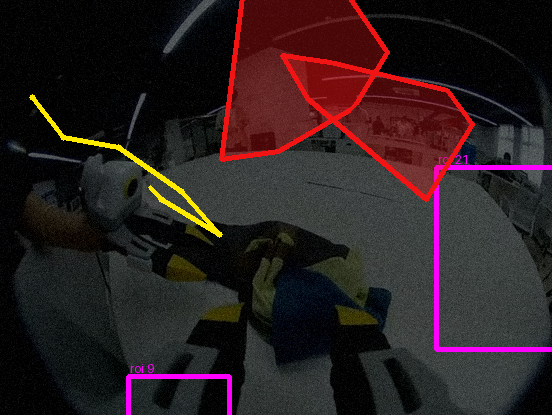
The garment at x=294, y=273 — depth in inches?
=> 6.4 in
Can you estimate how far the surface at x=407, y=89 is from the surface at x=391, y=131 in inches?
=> 65.1 in
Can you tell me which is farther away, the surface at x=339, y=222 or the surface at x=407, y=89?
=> the surface at x=407, y=89
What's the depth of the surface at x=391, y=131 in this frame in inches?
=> 171.6 in
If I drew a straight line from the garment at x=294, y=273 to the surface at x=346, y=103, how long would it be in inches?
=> 257.6 in
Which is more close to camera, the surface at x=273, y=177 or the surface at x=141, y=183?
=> the surface at x=141, y=183
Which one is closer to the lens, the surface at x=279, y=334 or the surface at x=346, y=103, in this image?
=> the surface at x=279, y=334
